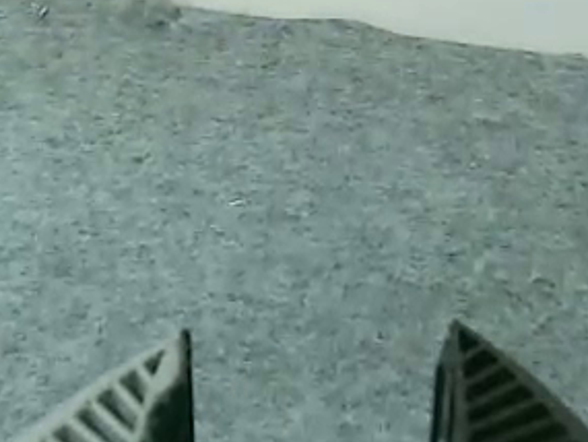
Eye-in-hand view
The camera depth at the spot at (283, 261) is 0.323 m.
The camera depth at the spot at (124, 52) is 0.433 m.
The camera depth at the spot at (89, 133) is 0.381 m.
The camera depth at the spot at (384, 345) is 0.294 m.
The camera depth at the spot at (331, 27) is 0.456 m.
The camera depth at the spot at (89, 381) is 0.278 m.
The camera sees the spot at (87, 236) at a depth of 0.330 m.
